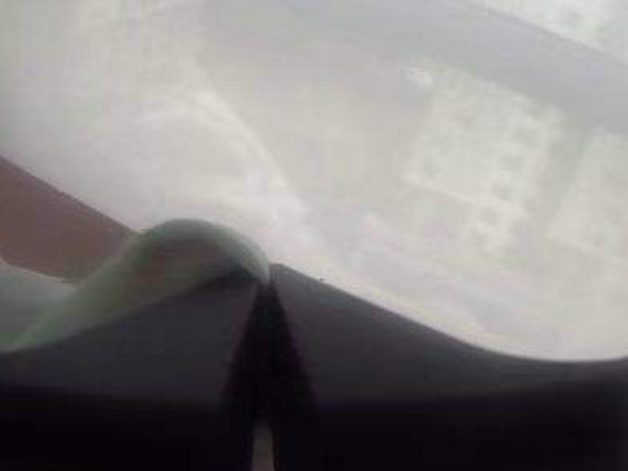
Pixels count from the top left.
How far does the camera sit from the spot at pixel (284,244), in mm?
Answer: roughly 648 millimetres
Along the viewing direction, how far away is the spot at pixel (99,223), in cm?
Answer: roughly 40.4 centimetres
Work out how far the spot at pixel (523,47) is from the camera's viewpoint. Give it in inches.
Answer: roughly 17.9 inches
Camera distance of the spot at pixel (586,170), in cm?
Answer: roughly 48.5 centimetres
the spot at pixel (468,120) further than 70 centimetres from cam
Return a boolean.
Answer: false
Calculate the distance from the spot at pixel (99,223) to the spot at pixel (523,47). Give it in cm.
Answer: roughly 39.2 centimetres
